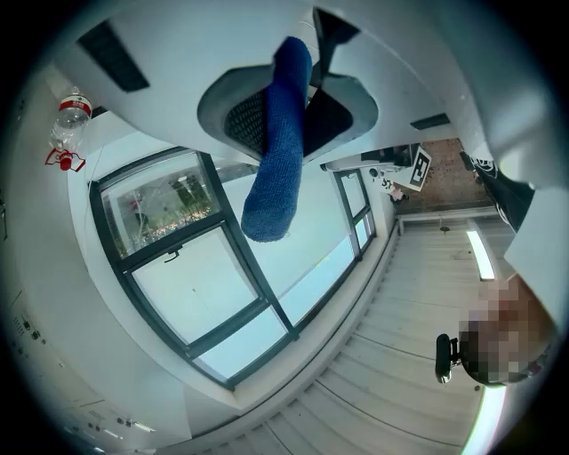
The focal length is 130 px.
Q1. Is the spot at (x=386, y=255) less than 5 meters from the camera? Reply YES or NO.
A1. YES

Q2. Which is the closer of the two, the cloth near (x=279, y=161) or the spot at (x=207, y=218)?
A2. cloth near (x=279, y=161)

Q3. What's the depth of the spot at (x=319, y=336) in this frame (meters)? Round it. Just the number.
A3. 1.3

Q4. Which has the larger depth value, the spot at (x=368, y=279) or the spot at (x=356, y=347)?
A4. spot at (x=368, y=279)

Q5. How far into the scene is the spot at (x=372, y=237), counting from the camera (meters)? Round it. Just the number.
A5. 2.7

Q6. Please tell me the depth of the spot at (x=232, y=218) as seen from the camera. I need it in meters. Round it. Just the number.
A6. 1.0

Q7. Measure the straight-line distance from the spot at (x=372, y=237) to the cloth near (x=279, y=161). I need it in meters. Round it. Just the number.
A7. 3.4

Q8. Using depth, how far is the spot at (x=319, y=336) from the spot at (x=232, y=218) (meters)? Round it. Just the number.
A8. 1.6

